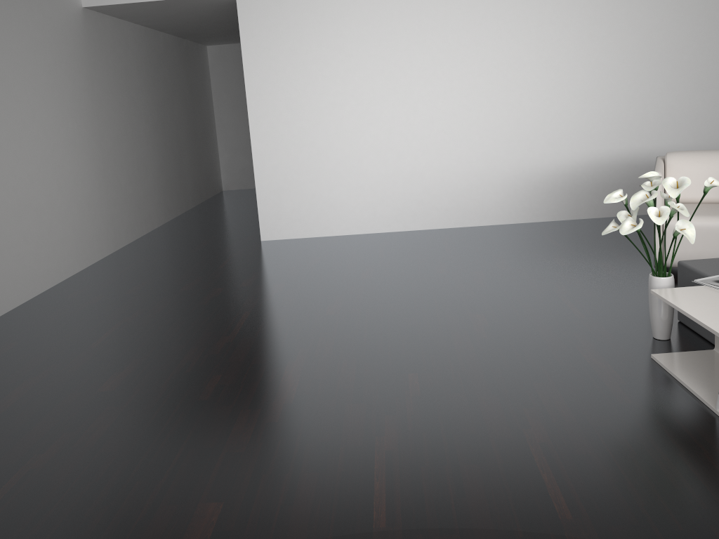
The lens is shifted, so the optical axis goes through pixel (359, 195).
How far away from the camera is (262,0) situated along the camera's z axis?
217 inches

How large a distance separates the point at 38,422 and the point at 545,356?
2.23 metres

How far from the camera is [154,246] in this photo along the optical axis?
5975 millimetres

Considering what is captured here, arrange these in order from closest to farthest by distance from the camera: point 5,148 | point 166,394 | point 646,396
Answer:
point 646,396
point 166,394
point 5,148

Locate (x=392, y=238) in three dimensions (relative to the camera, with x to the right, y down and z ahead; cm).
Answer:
(30, 38, 553)

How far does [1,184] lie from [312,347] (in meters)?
2.59

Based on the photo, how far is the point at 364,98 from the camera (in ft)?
18.4

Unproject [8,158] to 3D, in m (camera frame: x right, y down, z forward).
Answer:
(-2.46, -0.26, 4.34)

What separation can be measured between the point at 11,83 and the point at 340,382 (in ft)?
11.0

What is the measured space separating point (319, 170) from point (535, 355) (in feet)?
10.7

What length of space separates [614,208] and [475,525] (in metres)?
4.48

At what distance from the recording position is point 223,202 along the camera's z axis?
8568 mm

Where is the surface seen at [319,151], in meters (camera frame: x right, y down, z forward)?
(-0.37, -0.40, 5.70)

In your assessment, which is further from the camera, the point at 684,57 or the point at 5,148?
the point at 684,57

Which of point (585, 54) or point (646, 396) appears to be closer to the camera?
point (646, 396)

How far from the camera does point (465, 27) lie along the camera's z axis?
5484 millimetres

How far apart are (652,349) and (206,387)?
80.5 inches

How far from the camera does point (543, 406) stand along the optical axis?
2401 mm

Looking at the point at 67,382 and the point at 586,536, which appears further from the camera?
the point at 67,382

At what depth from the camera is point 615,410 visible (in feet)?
7.64

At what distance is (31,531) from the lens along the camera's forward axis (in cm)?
190

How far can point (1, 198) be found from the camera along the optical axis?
13.9ft

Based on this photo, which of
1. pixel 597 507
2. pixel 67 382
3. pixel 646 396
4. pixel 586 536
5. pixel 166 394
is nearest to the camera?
pixel 586 536
